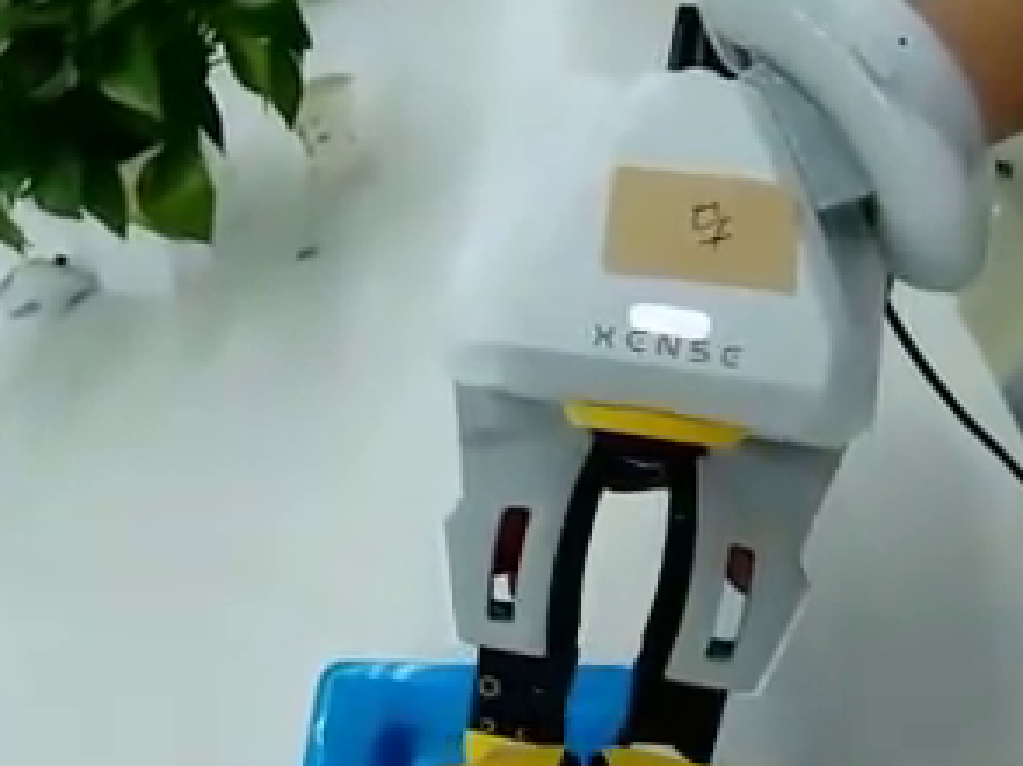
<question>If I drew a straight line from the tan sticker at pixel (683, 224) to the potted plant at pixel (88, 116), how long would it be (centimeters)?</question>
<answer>46.4 cm</answer>
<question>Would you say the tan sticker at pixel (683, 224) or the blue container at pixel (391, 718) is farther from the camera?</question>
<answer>The blue container</answer>
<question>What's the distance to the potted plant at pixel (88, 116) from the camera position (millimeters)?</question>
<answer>372 mm</answer>
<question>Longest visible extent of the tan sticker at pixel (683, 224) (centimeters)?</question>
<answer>2.5 cm</answer>
